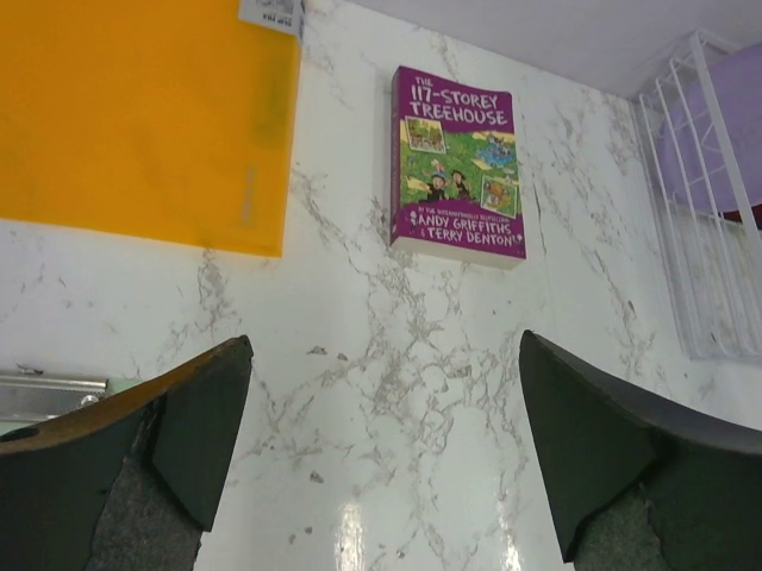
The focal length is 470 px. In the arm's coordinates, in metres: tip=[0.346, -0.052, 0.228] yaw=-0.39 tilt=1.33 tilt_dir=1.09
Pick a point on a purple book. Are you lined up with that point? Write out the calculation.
Purple book: pixel (456, 199)
Spot straight below the gripper: (277, 432)
Offset right in the image ≈ 0.141 m
Offset up in the image ≈ 0.212 m
Image right, in the arm's axes = (cos(yaw), sin(yaw)) = (cos(-0.39), sin(-0.39)) = (0.925, -0.380)
Image up, in the arm's axes = (-sin(yaw), cos(yaw)) = (0.380, 0.925)
Move = offset right × image right + offset up × image up = 0.141 × (0.925, -0.380) + 0.212 × (0.380, 0.925) = (0.211, 0.143) m
Goal = tip + move = (0.346, -0.052) + (0.211, 0.143) = (0.557, 0.091) m
Length of the move = √(0.211² + 0.143²) = 0.255 m
Lined up (within 0.02 m)? 0.255 ≥ 0.02, so no
